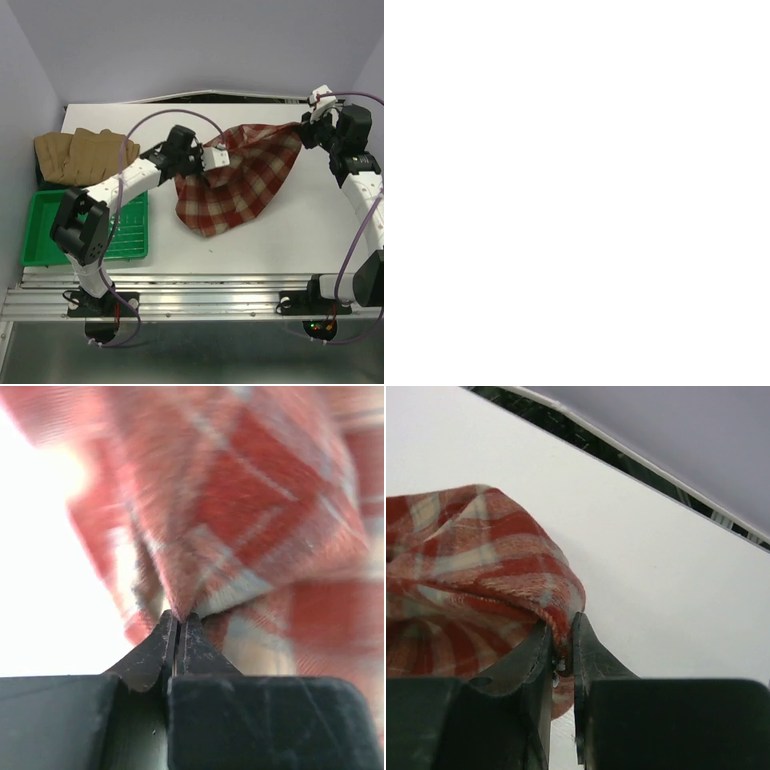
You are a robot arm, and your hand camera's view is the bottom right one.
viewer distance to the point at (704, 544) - 20.2 in.
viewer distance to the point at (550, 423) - 22.3 in.
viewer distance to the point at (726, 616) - 18.5 in.
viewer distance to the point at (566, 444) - 21.3 in.
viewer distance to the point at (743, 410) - 16.2 in.
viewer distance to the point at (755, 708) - 1.3 in.
